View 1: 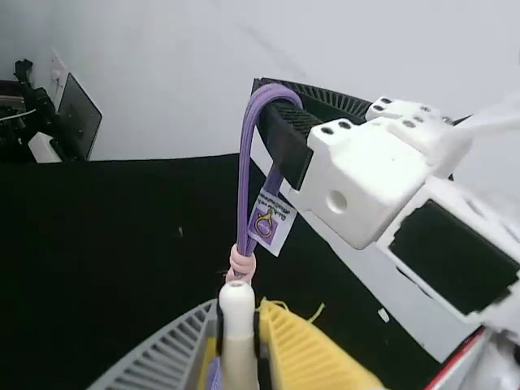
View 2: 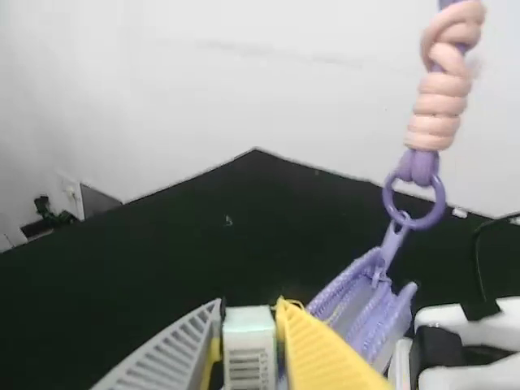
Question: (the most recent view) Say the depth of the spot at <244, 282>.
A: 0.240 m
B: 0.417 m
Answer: B: 0.417 m

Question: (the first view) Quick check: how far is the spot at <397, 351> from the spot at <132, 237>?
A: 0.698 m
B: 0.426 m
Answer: B: 0.426 m

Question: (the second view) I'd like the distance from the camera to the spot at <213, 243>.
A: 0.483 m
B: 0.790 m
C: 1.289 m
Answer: A: 0.483 m

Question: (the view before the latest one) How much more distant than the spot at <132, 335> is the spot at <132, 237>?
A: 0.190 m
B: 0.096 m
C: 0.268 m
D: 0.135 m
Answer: B: 0.096 m

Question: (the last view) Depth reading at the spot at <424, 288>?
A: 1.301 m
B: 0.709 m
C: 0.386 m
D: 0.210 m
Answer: C: 0.386 m

